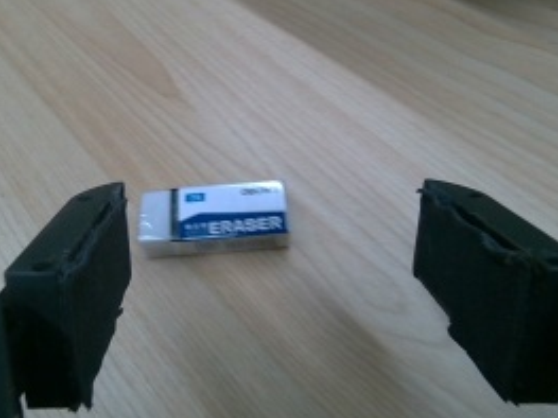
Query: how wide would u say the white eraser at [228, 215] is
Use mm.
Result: 19 mm
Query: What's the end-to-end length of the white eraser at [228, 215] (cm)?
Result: 4.2 cm
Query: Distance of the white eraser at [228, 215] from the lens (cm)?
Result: 13.4 cm
